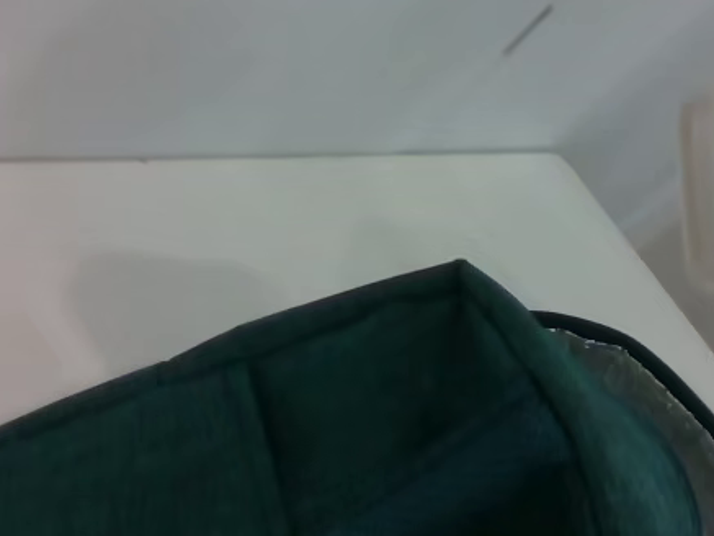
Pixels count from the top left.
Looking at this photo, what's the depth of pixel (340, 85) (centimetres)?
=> ~55.2 centimetres
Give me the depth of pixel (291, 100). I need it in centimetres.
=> ~53.7 centimetres
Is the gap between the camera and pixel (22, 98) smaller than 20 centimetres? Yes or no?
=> no
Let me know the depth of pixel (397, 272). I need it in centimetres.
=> ~59.8 centimetres
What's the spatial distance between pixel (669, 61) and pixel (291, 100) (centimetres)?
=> ~42.0 centimetres
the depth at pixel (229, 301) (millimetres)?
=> ~484 millimetres
